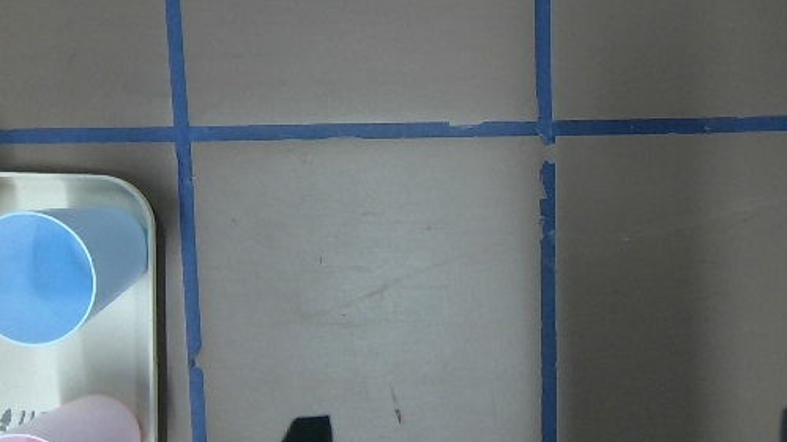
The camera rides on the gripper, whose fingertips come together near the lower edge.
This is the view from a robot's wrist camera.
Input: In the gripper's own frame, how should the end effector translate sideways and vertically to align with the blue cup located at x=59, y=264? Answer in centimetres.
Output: left 29.9 centimeters, down 4.2 centimeters
